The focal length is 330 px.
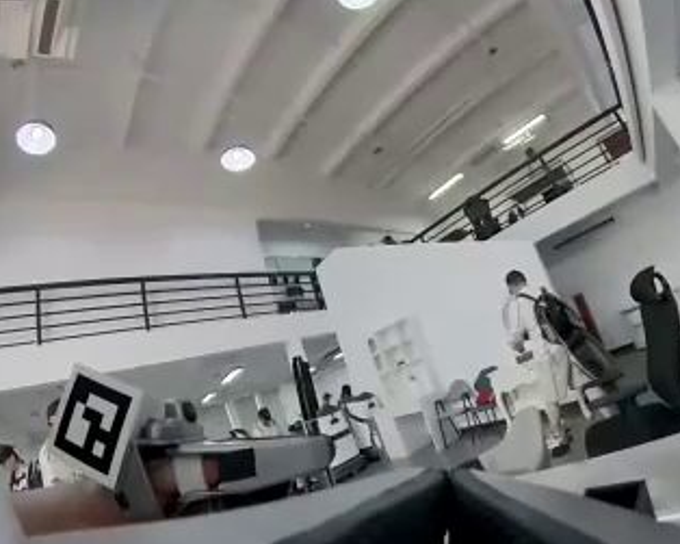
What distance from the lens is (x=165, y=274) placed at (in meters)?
5.59

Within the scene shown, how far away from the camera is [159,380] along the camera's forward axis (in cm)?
555.3

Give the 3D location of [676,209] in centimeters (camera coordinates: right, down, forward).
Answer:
(523.9, -123.5, 343.5)

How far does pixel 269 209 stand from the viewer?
7.21 m

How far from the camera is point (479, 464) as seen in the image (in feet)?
4.13

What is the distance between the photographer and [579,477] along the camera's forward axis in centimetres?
52.1

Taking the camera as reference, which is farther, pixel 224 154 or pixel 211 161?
pixel 211 161

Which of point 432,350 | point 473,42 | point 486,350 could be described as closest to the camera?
point 486,350

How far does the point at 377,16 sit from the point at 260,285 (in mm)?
5045

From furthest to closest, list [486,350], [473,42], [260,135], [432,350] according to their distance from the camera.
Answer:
[260,135], [473,42], [432,350], [486,350]

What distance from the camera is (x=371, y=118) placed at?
685.5cm

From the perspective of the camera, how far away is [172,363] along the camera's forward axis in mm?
5003

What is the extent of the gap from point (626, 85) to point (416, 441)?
5.11 metres

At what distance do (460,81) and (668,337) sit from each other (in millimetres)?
6806

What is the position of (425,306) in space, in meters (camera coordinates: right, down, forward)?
(1.221, 0.498, 4.614)

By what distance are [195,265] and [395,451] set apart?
456.3 cm

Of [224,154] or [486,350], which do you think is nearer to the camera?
[486,350]

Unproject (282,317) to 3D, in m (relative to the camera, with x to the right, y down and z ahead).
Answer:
(-1.045, 0.803, 6.051)

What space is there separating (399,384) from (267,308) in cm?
282.6

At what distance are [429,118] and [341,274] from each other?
4128 mm

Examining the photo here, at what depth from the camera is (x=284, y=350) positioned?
6.20m

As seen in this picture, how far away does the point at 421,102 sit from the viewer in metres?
6.58
